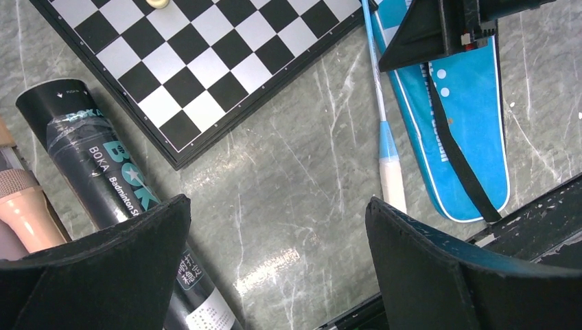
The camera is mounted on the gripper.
Please estimate the fingertips' distance from the strap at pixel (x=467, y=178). Report lengths in centimetres.
Answer: 33.6 cm.
How far ahead of the fingertips, along the gripper's axis, is the racket handle? Report lengths in centimetres.
Answer: 14.2 cm.
I need to line up with the racket handle. How far sideways? Report lengths in centimetres.
Answer: 12.7 cm to the right.
